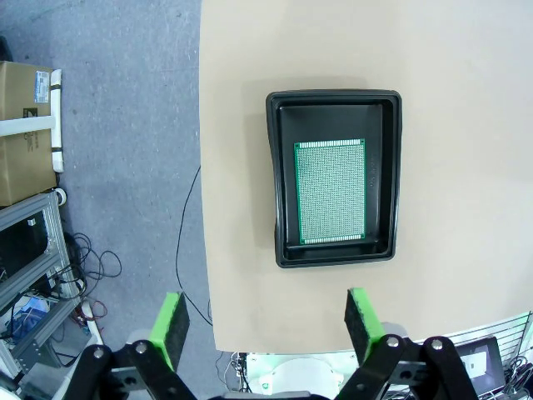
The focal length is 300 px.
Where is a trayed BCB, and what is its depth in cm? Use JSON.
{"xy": [331, 191], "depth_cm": 33.3}
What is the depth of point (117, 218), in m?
1.291
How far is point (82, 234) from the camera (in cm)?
131.9
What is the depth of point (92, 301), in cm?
144.0
